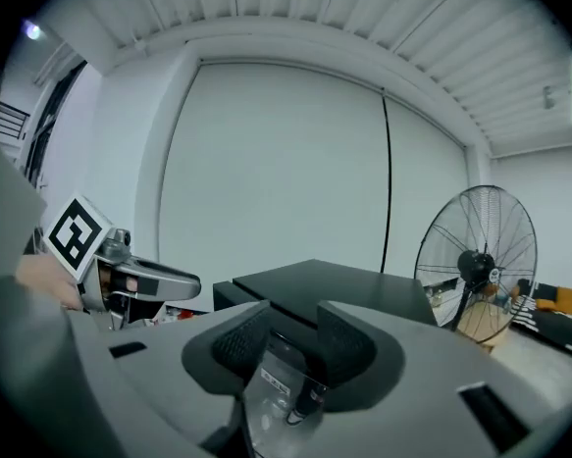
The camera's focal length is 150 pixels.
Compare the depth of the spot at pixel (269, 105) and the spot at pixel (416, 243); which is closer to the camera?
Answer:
the spot at pixel (269, 105)
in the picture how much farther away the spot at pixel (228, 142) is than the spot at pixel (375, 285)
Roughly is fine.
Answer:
61 centimeters
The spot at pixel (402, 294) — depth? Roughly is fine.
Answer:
25 centimeters
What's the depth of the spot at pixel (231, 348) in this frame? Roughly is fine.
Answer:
7 centimeters
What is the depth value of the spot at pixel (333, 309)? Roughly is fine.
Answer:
9 centimeters
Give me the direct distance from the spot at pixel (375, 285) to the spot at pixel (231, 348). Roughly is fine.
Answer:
35 centimeters
